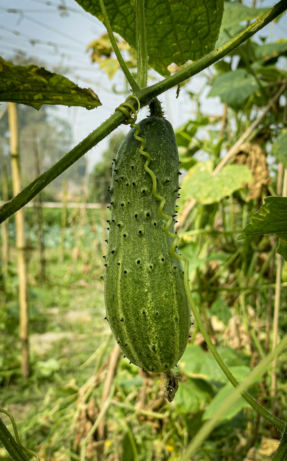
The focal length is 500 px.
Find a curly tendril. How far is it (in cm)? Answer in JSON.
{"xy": [151, 174], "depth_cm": 33.4}
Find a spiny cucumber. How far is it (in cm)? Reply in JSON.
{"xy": [145, 253], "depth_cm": 33.4}
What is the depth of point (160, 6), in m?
0.369
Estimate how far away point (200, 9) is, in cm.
36.9
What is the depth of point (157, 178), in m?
0.343
